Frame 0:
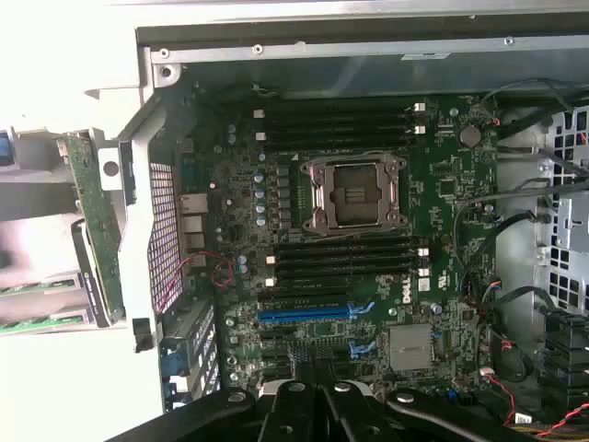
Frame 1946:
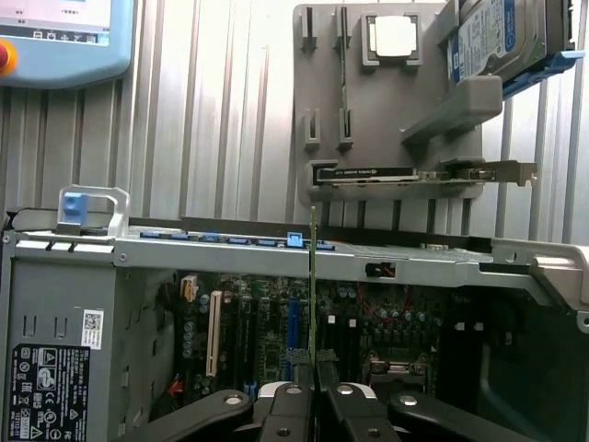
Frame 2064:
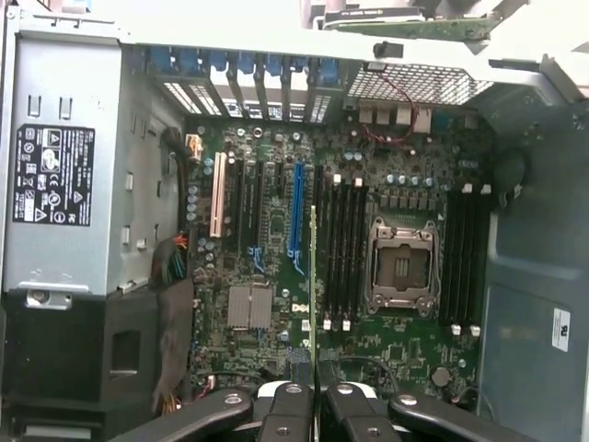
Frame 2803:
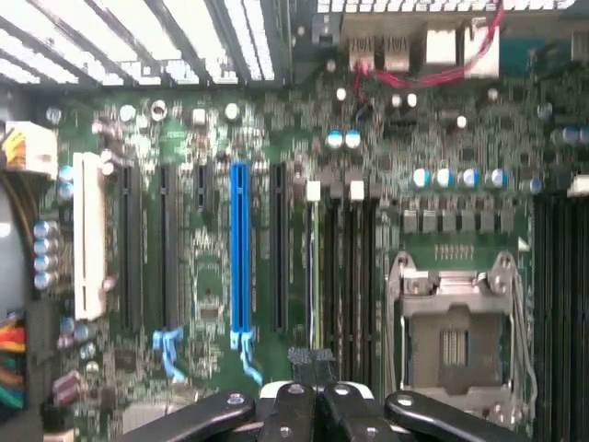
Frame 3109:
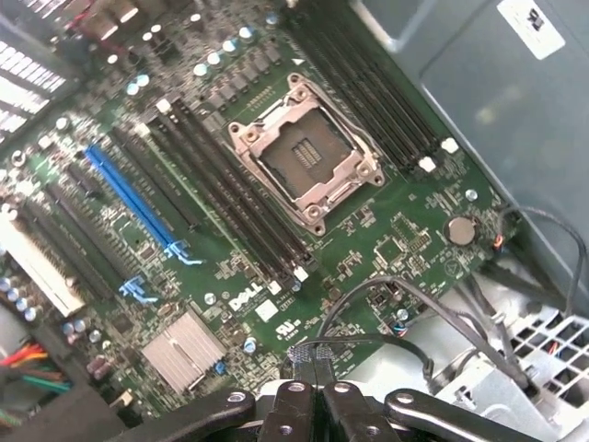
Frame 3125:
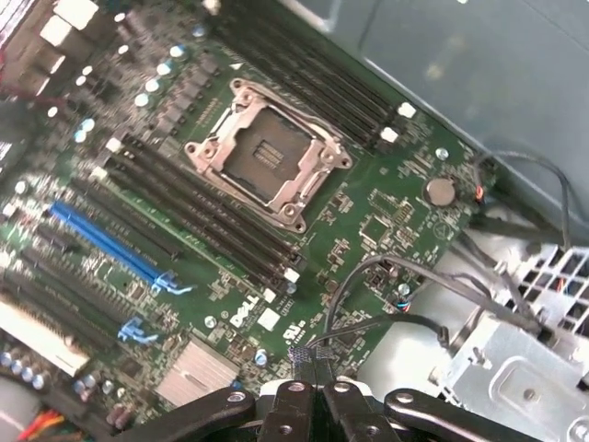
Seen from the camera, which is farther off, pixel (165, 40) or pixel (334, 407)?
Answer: Pixel (165, 40).
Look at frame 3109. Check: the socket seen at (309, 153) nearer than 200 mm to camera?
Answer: No.
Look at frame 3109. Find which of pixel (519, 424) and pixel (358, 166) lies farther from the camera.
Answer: Pixel (358, 166).
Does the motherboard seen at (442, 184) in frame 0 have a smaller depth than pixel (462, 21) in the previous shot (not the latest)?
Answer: No.
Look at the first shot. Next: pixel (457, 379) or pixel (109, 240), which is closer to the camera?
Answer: Pixel (109, 240).
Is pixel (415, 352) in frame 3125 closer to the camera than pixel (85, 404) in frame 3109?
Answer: No.
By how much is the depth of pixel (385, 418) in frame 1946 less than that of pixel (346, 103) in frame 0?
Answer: 254 mm.
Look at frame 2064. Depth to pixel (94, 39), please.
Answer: 230 mm.
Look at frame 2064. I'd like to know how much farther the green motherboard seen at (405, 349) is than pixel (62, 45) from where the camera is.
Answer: 154 mm.
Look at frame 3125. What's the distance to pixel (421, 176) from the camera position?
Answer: 258 mm.
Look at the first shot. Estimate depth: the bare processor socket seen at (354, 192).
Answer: 348 mm.
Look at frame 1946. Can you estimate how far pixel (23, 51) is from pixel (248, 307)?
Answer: 342 mm.
